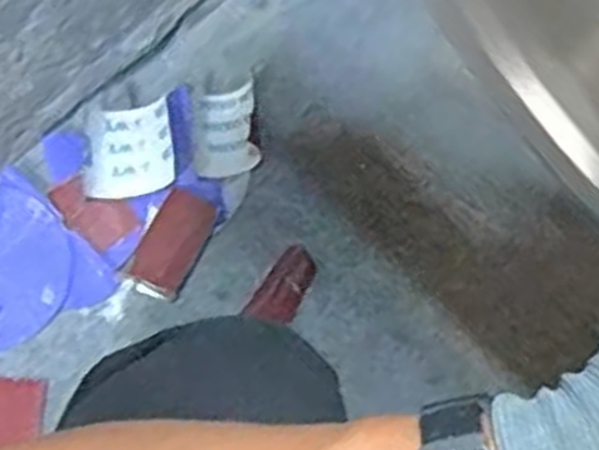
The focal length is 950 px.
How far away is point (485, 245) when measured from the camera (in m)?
0.87

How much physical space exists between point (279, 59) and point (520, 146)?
0.832 feet

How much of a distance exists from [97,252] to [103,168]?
0.258 ft

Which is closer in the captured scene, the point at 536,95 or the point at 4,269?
the point at 536,95

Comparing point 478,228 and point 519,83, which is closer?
point 519,83

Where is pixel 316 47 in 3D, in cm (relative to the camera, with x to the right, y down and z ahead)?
(1.9, -17.7, 95.2)

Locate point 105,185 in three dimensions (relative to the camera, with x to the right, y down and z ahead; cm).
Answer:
(-17.5, -3.6, 89.1)

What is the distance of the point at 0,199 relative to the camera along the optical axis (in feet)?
2.88

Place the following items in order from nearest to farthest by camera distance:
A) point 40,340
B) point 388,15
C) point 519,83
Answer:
point 519,83, point 40,340, point 388,15

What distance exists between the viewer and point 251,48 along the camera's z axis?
0.96 metres

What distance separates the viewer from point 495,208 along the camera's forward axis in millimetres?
879

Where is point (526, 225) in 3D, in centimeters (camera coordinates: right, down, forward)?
(21.2, 0.0, 86.3)

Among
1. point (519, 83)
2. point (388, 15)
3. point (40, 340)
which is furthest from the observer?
point (388, 15)

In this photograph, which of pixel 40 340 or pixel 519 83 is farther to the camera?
pixel 40 340

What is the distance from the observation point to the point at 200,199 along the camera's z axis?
35.47 inches

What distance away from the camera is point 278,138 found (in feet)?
3.03

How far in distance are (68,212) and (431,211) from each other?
33.7 cm

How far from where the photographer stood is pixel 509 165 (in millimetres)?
882

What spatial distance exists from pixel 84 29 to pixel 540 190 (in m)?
0.43

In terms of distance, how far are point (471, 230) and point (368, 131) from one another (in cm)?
13.9

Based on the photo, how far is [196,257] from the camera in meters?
0.89

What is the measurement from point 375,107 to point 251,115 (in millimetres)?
120

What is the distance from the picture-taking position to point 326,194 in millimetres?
900
